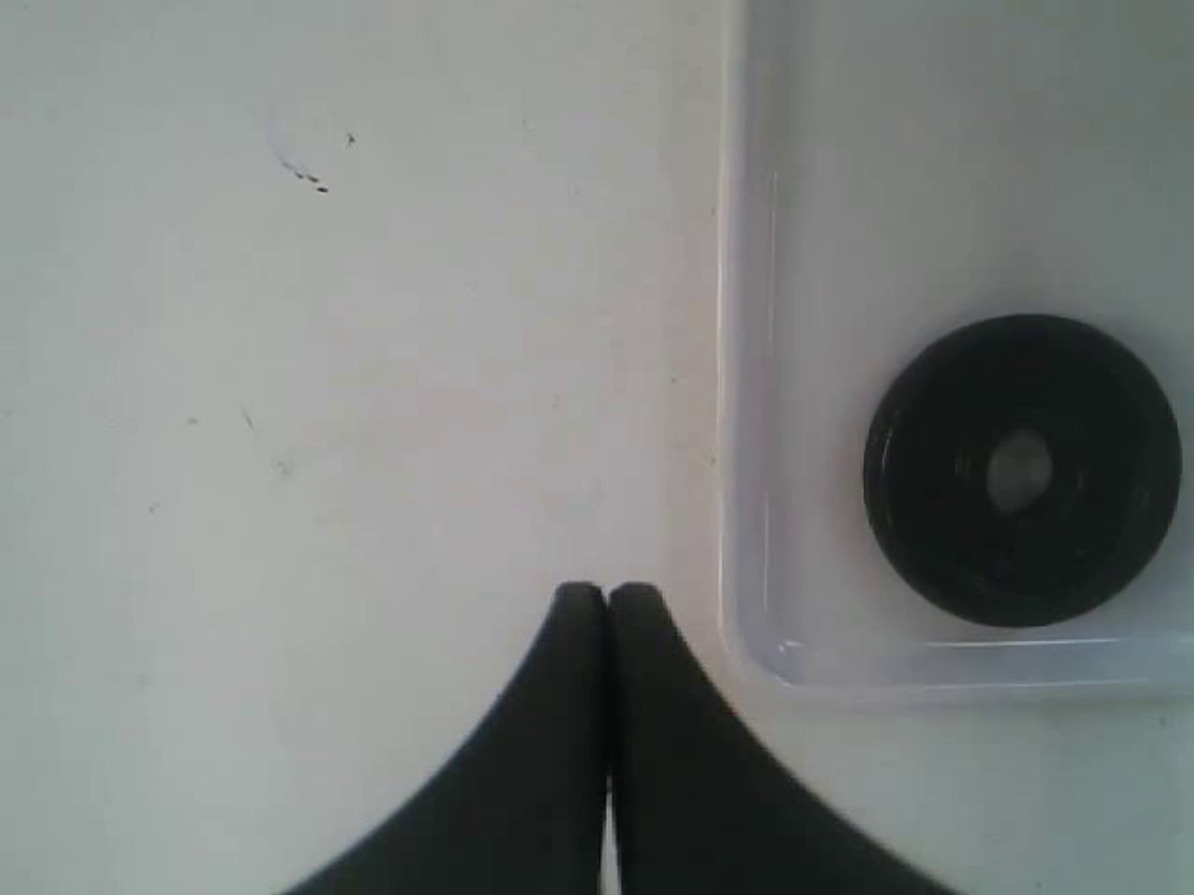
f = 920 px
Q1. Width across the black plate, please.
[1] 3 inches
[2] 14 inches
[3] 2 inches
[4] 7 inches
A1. [1] 3 inches

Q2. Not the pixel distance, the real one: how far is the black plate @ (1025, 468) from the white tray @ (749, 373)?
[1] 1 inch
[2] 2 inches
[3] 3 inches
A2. [3] 3 inches

